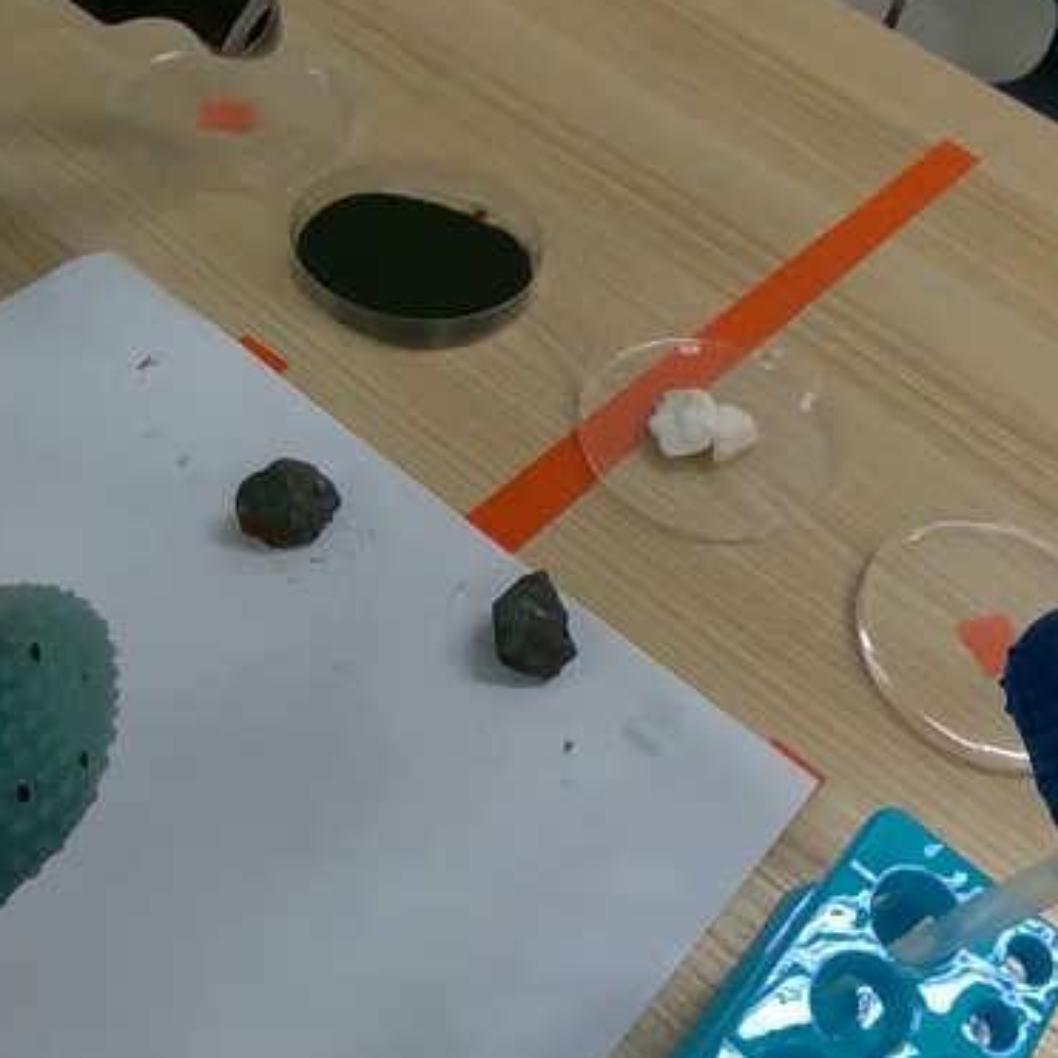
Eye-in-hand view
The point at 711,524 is 0 cm above the tabletop.
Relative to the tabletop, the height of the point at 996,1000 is 7 cm.
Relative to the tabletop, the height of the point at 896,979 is 7 cm.
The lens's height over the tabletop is 27 cm.
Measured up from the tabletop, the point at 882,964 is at 7 cm.
